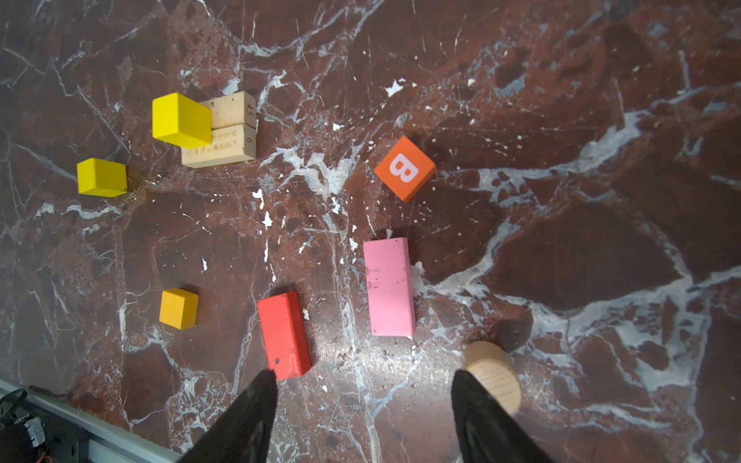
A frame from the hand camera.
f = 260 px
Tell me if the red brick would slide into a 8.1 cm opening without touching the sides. yes
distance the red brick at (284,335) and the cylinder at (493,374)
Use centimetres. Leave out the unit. 14.6
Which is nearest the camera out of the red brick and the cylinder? cylinder
